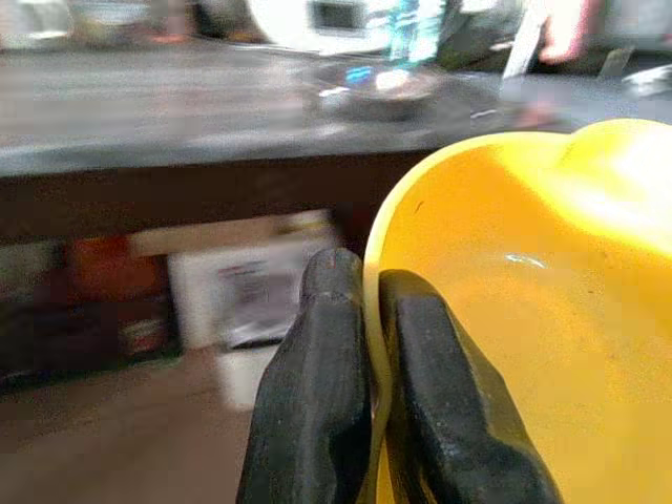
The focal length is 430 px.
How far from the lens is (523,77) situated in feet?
2.765

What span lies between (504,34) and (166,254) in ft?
2.799

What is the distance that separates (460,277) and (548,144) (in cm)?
4.9

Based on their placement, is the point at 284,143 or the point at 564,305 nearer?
the point at 564,305

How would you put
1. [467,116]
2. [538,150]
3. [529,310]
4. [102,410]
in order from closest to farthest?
[538,150] → [529,310] → [467,116] → [102,410]

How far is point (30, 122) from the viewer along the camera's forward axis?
361 millimetres

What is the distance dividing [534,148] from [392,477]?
0.096 metres

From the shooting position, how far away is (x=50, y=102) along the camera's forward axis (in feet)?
1.346

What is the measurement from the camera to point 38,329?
89.2 centimetres

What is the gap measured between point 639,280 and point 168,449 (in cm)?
94.2

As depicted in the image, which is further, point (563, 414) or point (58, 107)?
point (58, 107)

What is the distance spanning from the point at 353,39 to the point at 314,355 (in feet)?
2.622

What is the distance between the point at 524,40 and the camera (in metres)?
0.841

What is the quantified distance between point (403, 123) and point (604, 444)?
0.389 m

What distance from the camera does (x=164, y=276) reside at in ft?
3.147

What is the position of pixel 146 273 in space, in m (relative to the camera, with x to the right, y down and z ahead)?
(-0.424, 0.051, 0.939)

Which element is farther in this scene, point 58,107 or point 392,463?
point 58,107

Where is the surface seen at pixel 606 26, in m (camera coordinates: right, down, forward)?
(0.571, -0.477, 0.902)

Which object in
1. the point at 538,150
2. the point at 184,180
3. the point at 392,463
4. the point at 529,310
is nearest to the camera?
the point at 392,463

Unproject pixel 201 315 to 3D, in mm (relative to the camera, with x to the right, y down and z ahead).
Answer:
(-327, 155, 1014)

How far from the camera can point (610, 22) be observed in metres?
0.896

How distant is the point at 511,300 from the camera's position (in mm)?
145

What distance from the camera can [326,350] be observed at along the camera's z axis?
6.5cm
